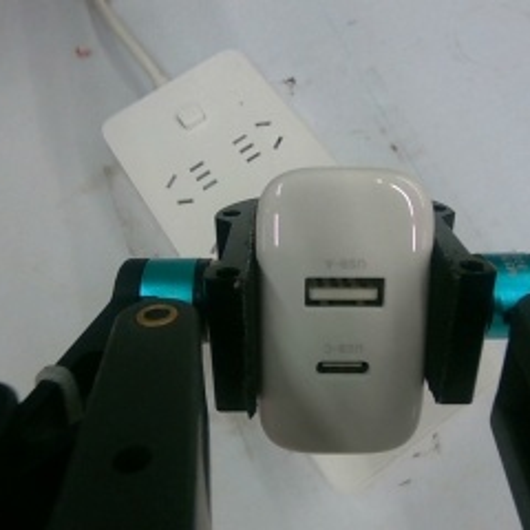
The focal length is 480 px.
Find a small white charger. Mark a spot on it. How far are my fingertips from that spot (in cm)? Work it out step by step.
Where the fingertips would meet: pixel (328, 292), depth ≈ 11.2 cm
Small white charger: pixel (345, 219), depth ≈ 9.6 cm
Ahead = object depth − fingertip depth = 9.6 − 11.2 = -1.6 cm
Right of the fingertips ≈ 0.2 cm
Down from the fingertips ≈ -1.5 cm
Total distance = √(ahead² + right² + down²) = √((-1.6)² + 0.2² + (-1.5)²) = 2.2 cm
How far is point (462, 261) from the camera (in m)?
0.090
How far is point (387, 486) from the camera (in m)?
0.207
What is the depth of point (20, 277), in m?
0.256
